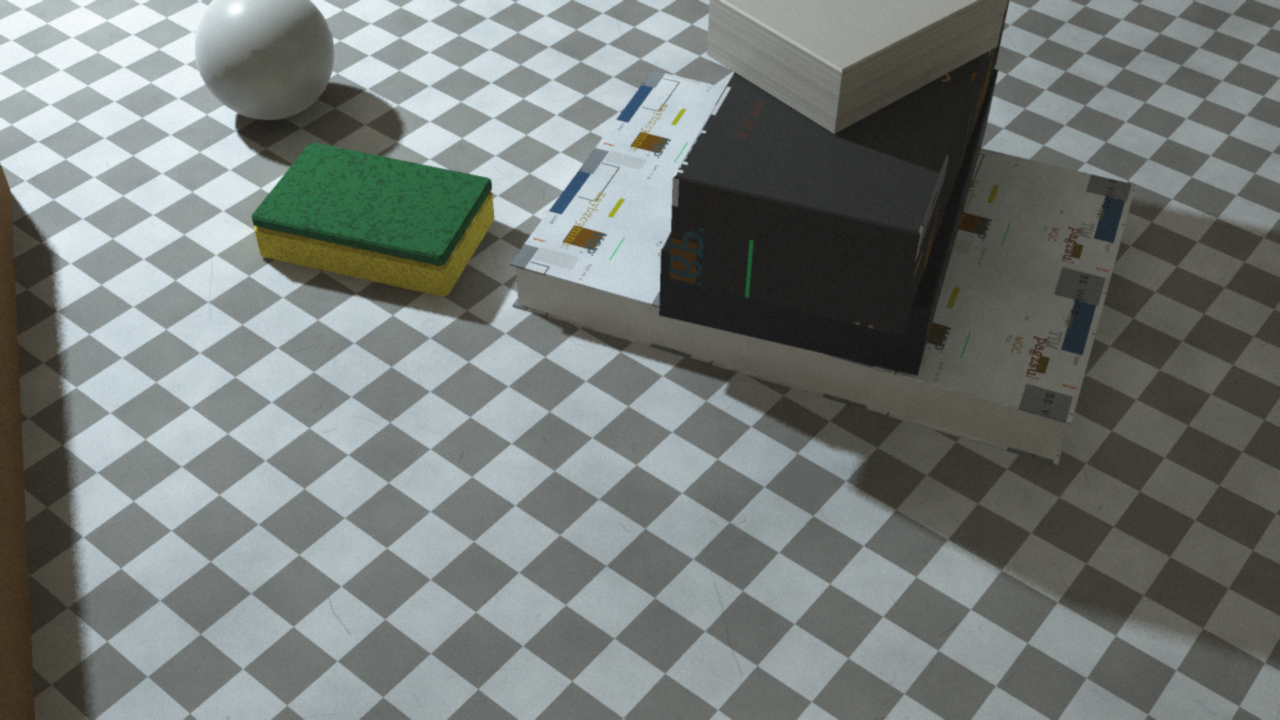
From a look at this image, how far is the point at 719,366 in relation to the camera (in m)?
0.601

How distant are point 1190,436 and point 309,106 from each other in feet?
1.469

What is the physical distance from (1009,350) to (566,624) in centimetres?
20.9

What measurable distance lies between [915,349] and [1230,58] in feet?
1.128

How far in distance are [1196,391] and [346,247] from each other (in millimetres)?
363

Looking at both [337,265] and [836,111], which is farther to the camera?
[337,265]

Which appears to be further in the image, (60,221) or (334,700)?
(60,221)

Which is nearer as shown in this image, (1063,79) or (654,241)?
(654,241)

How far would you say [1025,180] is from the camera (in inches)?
25.80

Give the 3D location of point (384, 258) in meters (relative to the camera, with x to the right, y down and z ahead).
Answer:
(-0.110, -0.044, 0.623)

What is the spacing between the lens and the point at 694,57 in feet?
2.528

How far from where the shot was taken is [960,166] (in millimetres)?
603

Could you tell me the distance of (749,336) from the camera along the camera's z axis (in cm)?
57.8

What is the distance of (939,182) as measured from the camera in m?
0.516

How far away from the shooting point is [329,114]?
729 mm

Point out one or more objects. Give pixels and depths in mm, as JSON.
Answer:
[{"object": "box", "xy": [823, 198], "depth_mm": 507}, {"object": "sponge", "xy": [375, 218], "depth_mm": 631}]

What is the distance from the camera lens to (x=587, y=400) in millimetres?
587

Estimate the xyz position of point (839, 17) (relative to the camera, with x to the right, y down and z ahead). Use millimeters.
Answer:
(75, -128, 541)
